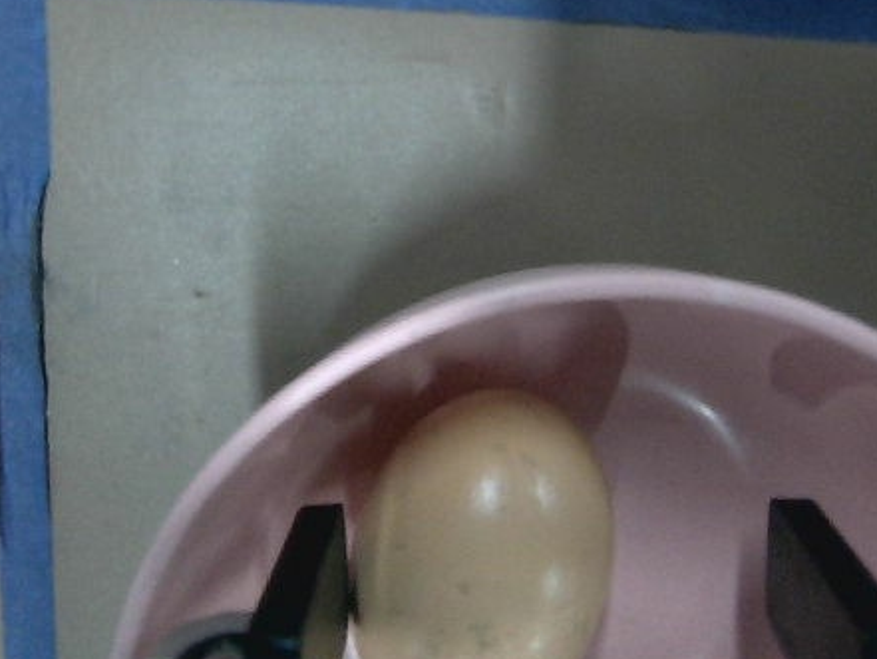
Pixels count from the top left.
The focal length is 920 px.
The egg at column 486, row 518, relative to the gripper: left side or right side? left
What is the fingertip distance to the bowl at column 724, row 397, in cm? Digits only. 4.0
